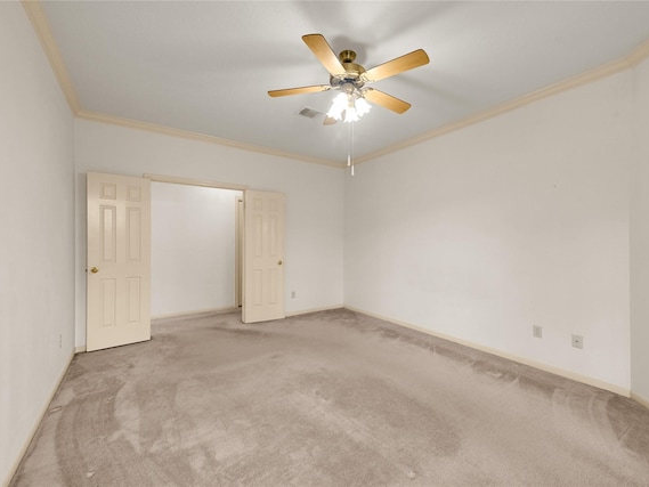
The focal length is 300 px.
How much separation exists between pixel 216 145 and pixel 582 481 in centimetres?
480

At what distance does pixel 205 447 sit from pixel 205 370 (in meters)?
1.18

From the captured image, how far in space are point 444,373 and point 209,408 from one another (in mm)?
2079

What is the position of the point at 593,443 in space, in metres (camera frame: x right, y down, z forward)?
(1.66, 1.23, 1.82)

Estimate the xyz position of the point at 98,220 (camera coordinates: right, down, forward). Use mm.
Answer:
(-2577, -262, 3417)

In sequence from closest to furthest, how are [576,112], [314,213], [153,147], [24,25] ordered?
[24,25], [576,112], [153,147], [314,213]

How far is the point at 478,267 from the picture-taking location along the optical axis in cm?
341

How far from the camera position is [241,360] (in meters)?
3.12

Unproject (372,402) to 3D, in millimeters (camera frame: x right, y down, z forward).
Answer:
(377, 1235, 2314)

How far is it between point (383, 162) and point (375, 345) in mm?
2772

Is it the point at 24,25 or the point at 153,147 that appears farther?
the point at 153,147

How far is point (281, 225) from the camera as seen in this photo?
4.76m

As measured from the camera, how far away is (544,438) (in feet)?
6.15

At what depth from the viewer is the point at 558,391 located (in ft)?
7.96

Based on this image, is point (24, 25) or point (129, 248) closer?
point (24, 25)

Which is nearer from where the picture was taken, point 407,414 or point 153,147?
point 407,414

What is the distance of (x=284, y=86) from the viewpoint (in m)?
2.82

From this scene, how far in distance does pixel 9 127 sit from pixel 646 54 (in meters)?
4.21

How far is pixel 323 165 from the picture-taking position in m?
5.32

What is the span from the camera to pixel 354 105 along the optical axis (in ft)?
7.90

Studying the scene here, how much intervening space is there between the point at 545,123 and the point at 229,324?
4580 millimetres

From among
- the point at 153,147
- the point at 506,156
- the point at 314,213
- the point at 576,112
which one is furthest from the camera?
the point at 314,213

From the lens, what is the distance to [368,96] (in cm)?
243
